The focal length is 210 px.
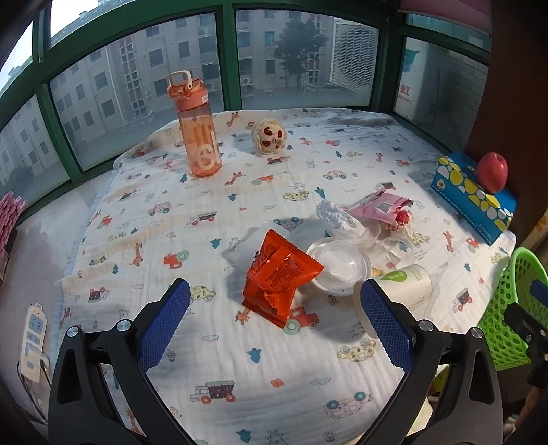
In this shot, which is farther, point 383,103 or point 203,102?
point 383,103

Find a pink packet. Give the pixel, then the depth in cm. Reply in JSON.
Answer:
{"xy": [383, 207], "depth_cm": 30.1}

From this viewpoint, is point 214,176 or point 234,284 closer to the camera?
point 234,284

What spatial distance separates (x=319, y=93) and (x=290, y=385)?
32.11 inches

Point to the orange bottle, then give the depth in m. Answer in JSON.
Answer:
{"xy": [197, 126], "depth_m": 0.361}

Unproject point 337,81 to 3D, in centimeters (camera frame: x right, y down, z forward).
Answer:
(23.1, -52.2, 63.8)

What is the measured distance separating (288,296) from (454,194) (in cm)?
42.6

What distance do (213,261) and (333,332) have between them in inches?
7.66

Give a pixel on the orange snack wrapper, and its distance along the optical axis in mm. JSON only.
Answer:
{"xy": [279, 275], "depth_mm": 244}

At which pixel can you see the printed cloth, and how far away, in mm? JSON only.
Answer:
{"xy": [219, 359], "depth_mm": 204}

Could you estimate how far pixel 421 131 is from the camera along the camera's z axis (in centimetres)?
62.4

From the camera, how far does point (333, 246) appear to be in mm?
277

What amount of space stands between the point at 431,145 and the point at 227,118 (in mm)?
702

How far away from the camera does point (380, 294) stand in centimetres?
9.1

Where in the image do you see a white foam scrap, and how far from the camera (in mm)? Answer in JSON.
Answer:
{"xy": [337, 215], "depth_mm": 259}

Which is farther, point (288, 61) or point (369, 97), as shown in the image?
point (369, 97)

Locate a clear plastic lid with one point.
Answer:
[338, 265]

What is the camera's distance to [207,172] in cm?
43.4

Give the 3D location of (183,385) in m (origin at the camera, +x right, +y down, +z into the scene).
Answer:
(-0.110, 0.195, 0.176)

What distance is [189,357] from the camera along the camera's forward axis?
0.663 ft

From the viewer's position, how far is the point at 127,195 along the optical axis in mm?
414

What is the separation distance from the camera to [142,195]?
0.411m

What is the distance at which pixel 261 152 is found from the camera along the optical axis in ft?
1.626
